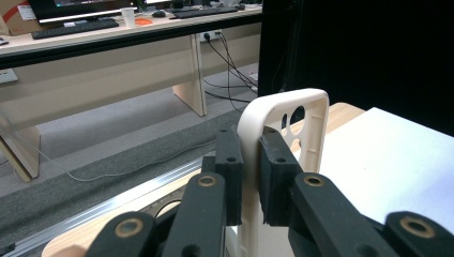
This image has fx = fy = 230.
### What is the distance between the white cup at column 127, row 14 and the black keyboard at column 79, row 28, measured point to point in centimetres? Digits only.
31.7

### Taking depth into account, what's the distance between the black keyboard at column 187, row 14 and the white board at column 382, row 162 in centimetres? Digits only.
148.7

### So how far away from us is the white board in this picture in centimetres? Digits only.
46.9

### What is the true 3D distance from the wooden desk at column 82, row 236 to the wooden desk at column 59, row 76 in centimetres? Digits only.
121.8

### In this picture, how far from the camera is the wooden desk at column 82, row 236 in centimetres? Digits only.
39.3

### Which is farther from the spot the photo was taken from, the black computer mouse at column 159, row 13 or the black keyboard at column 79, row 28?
black computer mouse

